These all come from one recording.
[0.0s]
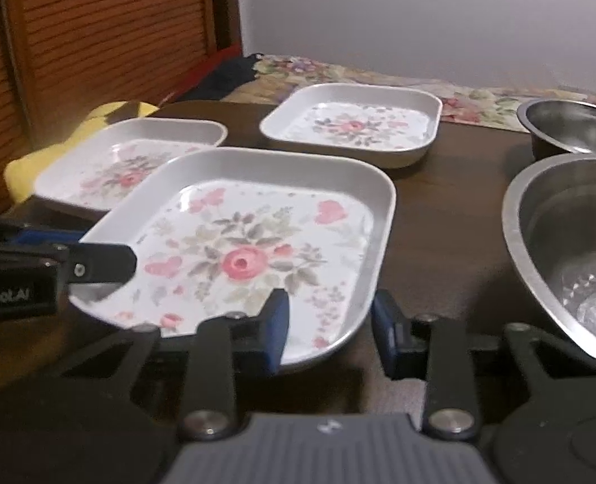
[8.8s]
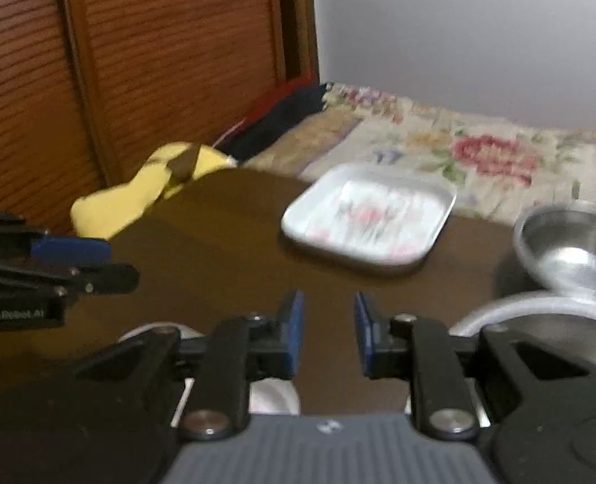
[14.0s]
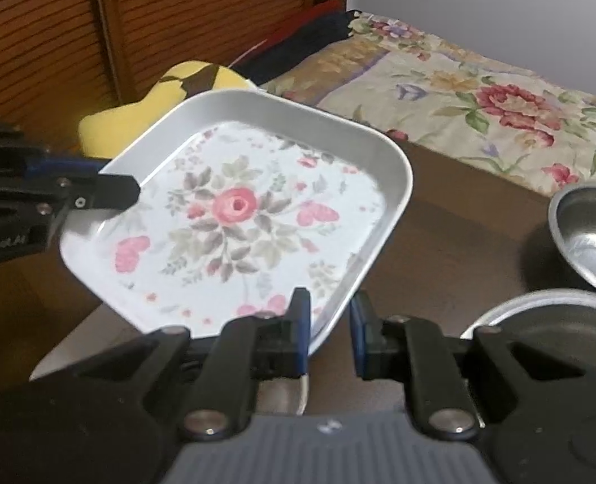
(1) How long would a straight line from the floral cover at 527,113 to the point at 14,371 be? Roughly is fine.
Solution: 114 centimetres.
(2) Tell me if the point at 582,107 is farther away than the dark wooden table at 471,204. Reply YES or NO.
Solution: YES.
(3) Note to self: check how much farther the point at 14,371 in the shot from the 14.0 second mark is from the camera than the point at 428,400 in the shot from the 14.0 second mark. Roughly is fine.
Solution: 18 centimetres.
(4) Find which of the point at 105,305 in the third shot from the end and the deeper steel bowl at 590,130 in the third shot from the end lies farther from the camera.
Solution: The deeper steel bowl at 590,130 in the third shot from the end.
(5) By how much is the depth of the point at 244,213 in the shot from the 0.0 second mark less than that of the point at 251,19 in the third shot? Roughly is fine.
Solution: 82 centimetres.
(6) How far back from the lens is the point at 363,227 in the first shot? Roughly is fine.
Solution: 19 centimetres.
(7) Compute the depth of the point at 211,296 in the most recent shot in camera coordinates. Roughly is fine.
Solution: 17 centimetres.
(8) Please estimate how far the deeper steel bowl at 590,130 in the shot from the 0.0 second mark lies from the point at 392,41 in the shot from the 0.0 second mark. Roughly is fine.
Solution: 183 centimetres.
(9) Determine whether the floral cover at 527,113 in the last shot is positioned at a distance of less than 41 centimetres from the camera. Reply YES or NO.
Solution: NO.
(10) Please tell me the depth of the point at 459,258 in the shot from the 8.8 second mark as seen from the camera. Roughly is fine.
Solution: 35 centimetres.
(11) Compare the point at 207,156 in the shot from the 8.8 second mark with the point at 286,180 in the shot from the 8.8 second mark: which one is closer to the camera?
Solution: The point at 286,180 in the shot from the 8.8 second mark.
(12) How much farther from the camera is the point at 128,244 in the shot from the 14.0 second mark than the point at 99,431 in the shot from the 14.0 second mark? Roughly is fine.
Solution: 13 centimetres.
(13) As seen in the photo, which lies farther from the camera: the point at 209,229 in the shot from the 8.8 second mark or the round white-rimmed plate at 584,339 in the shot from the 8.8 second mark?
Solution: The point at 209,229 in the shot from the 8.8 second mark.
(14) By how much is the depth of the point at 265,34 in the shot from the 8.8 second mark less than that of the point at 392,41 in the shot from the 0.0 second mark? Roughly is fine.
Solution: 69 centimetres.
